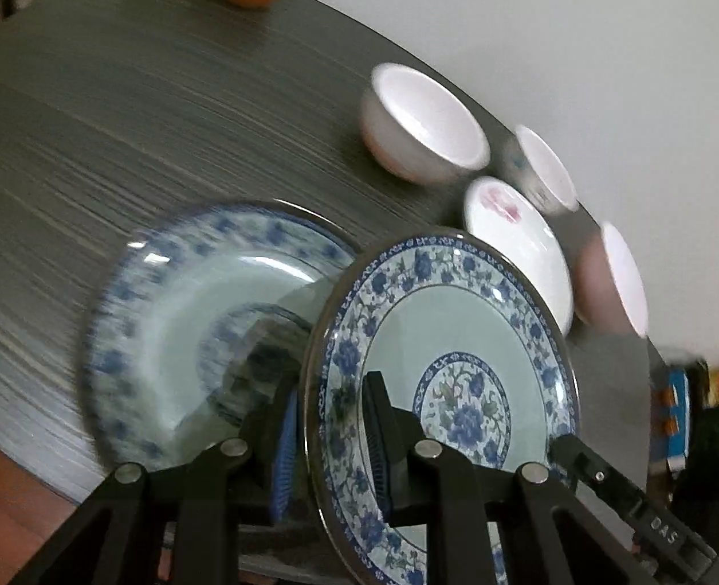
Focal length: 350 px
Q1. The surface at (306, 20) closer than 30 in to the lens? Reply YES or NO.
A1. YES

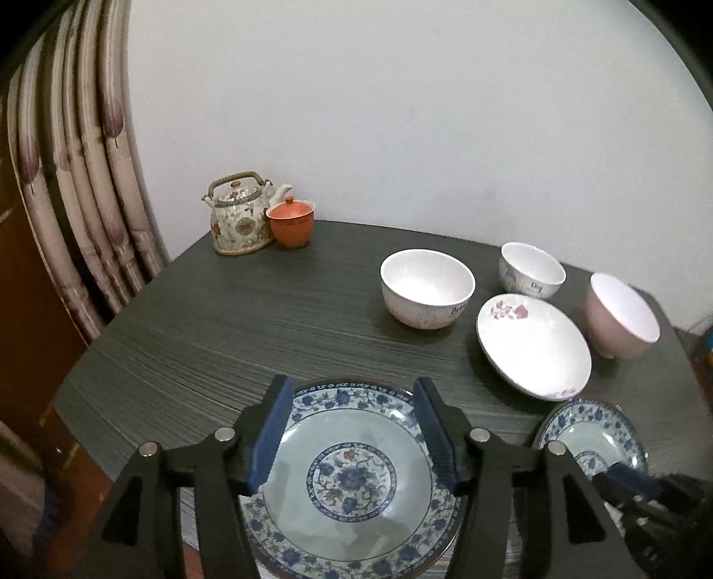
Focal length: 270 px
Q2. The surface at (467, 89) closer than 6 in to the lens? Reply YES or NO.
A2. NO

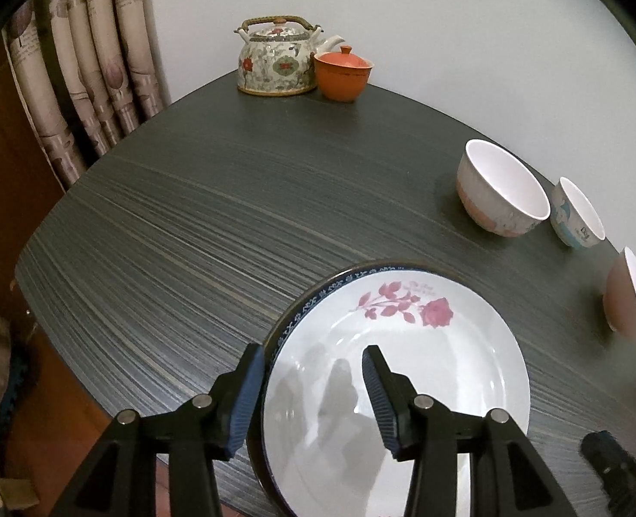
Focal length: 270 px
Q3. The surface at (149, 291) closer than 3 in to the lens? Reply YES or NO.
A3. NO

